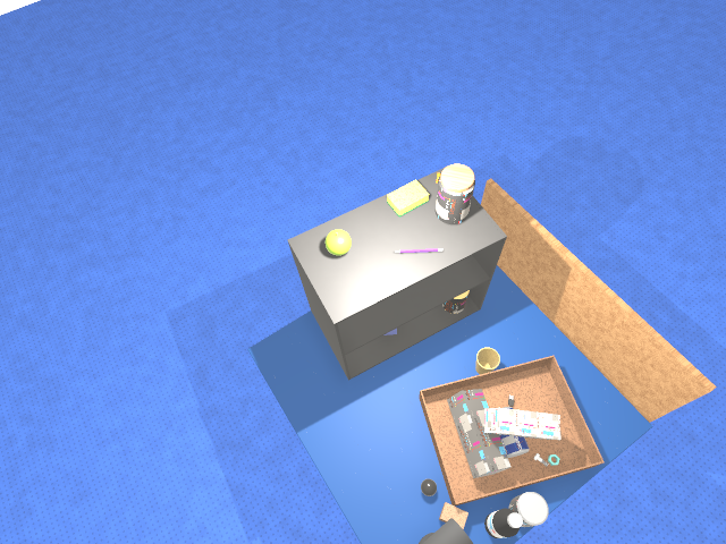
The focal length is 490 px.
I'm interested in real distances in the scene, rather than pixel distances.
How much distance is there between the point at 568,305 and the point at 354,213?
84.6cm

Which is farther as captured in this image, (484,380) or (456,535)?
(484,380)

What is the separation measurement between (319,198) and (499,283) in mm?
1325

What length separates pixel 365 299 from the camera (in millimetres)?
1140

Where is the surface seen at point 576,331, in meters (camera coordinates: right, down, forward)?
(0.734, 0.205, 1.680)

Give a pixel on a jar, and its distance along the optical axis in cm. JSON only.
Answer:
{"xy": [455, 194], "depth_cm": 112.6}

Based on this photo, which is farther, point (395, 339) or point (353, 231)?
point (395, 339)

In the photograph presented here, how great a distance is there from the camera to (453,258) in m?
1.182

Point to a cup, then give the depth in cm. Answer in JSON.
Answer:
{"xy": [487, 360], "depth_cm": 147.0}

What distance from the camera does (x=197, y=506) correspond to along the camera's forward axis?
1.925 meters

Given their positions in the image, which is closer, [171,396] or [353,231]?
[353,231]

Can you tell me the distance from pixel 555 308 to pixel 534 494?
0.717 m

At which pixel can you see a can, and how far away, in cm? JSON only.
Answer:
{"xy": [530, 508], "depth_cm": 118.2}

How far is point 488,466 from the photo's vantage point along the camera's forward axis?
1.243m

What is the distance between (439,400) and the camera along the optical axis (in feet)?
4.689

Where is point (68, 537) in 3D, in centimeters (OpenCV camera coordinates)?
(-113.9, 102.9, 189.3)

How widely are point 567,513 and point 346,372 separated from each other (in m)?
1.117

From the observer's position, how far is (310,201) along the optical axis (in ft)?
8.702

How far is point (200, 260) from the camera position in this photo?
2500mm

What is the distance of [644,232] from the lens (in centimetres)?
244.1

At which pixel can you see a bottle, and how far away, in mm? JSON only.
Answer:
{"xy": [503, 524], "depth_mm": 1114}
